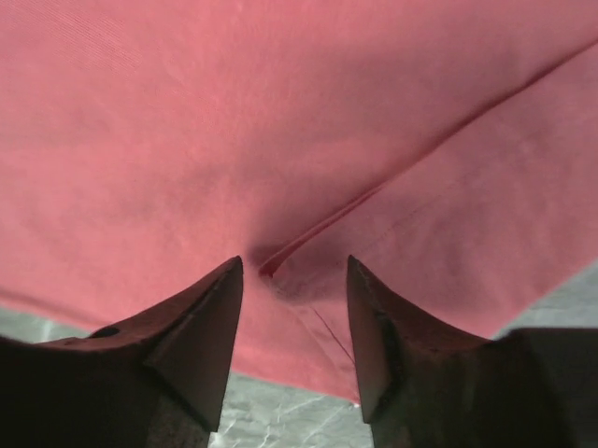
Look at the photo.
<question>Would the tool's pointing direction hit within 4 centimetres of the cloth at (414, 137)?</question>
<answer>no</answer>
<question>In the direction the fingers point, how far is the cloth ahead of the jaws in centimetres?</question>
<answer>Something like 3.0 centimetres.</answer>
